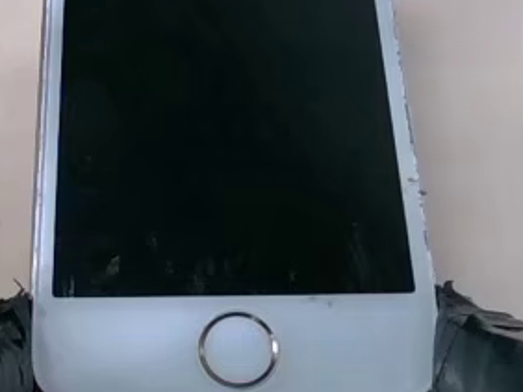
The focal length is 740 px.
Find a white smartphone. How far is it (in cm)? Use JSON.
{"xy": [232, 266], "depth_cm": 9.6}
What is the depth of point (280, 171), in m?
0.101
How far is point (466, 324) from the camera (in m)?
0.086
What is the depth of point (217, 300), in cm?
9.5
